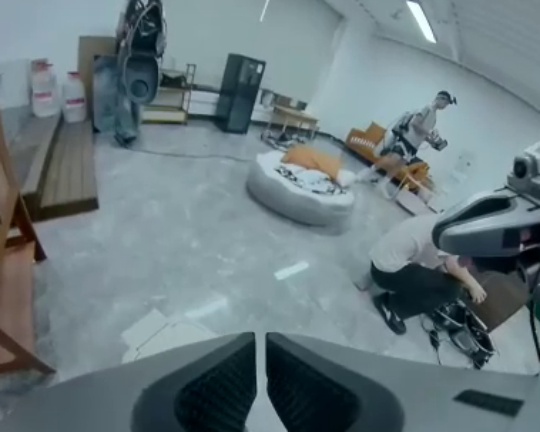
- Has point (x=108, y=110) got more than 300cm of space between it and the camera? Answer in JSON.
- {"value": false}
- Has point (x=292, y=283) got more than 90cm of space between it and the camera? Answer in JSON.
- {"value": true}
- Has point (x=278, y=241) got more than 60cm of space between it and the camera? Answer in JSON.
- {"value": true}
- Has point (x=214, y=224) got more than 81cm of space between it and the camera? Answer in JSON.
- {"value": true}
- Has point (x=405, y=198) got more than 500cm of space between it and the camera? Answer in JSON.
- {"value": false}
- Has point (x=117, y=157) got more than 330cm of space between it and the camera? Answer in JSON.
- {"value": false}
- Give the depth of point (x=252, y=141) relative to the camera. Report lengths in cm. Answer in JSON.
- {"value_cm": 292}
